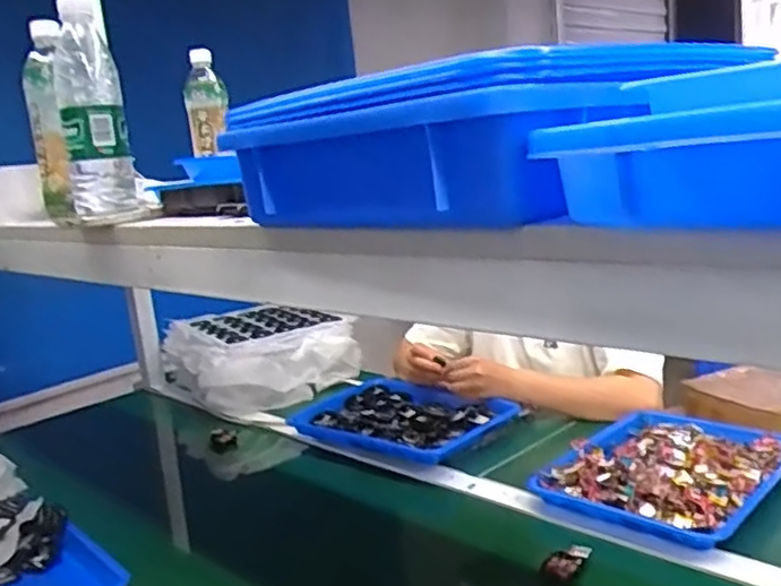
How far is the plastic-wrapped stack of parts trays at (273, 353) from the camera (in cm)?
154.9
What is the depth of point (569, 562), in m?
0.773
